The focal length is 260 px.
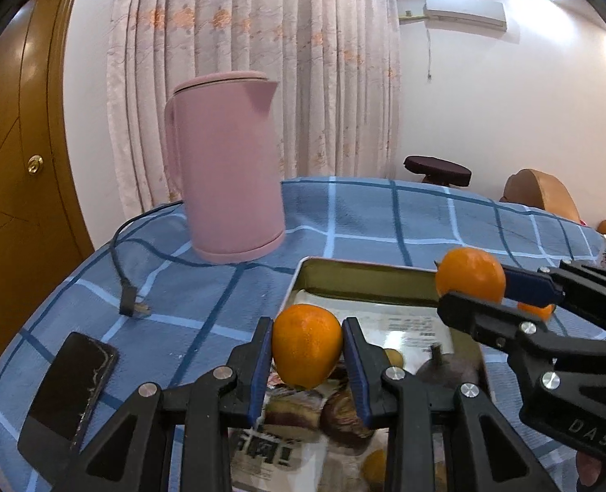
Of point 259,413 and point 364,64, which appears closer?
point 259,413

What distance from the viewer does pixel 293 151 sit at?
1.298 meters

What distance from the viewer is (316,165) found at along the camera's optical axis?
141.3 cm

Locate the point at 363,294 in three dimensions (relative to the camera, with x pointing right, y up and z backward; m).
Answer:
(0.060, -0.048, -0.246)

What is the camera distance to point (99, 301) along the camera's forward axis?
0.698 ft

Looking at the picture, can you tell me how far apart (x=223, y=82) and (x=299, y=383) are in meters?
0.268

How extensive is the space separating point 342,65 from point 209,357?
5.783 feet

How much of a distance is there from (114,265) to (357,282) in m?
0.295

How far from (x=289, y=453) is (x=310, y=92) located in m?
1.454

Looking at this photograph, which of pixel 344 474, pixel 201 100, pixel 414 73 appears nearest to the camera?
pixel 344 474

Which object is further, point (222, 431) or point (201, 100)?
point (201, 100)

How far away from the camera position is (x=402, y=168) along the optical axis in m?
2.479

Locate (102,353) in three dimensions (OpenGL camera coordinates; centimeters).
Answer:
(-18.6, -9.6, -16.4)

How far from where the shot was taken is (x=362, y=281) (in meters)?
0.238

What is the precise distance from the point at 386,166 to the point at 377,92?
732 mm

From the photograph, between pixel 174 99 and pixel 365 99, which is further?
pixel 365 99

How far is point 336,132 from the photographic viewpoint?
4.926ft

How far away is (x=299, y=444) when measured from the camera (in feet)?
0.411

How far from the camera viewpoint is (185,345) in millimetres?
194

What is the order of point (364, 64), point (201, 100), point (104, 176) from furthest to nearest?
point (364, 64) → point (104, 176) → point (201, 100)

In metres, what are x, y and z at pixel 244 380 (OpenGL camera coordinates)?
(-0.019, -0.044, -0.073)

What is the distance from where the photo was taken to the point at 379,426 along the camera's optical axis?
2.44 inches

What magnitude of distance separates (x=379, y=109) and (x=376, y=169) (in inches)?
21.87
